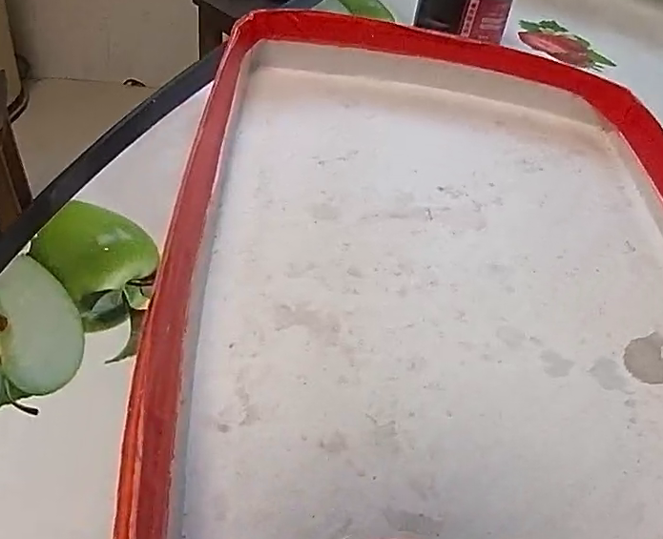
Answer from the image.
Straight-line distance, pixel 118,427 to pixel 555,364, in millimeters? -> 135
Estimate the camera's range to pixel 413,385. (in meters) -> 0.166
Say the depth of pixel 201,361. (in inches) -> 6.5
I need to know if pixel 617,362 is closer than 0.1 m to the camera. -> no
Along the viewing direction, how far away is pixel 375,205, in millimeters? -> 219
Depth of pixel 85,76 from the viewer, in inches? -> 72.6
